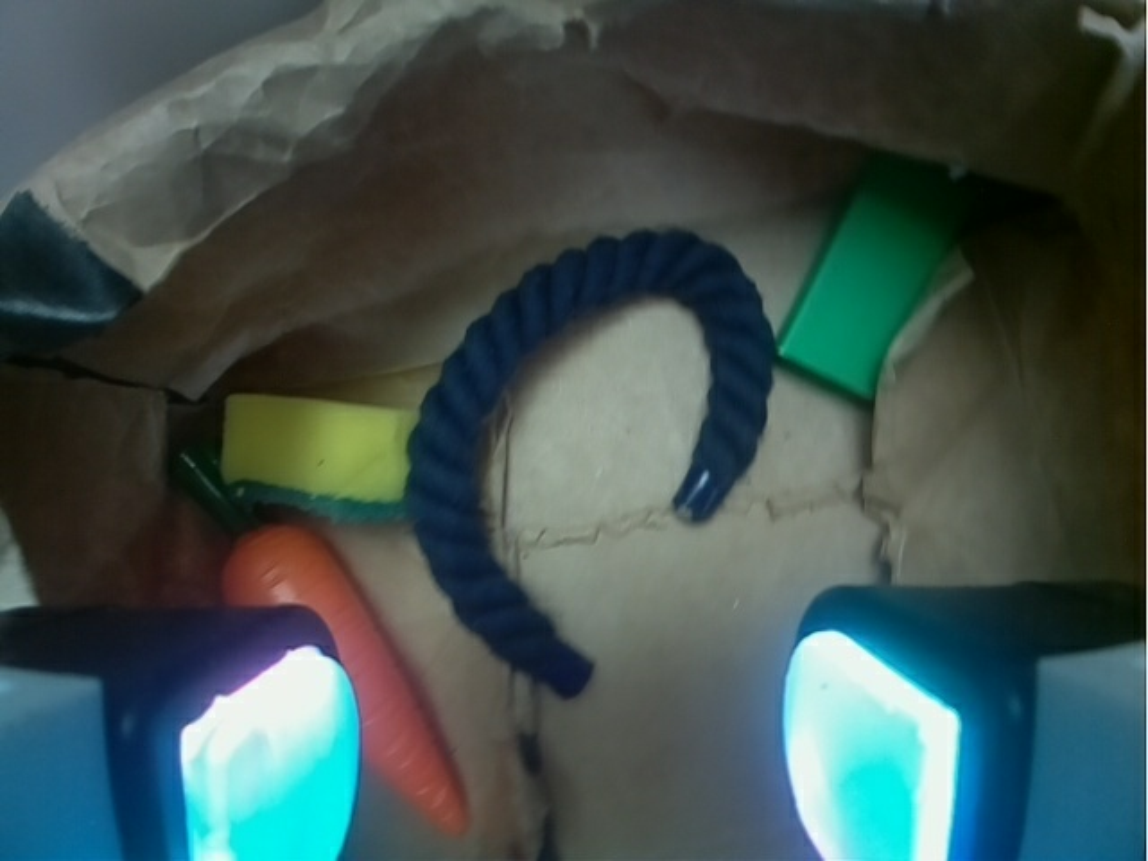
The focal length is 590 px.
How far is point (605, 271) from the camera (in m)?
0.16
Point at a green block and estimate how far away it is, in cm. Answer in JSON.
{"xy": [870, 280], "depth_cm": 15.5}
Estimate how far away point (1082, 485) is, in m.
0.15
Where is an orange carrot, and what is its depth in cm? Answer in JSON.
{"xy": [388, 704], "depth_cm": 15.3}
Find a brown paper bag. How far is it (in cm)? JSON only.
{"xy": [357, 110], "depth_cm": 9.1}
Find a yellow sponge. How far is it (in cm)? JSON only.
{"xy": [314, 451], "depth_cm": 14.6}
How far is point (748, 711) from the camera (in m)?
0.16
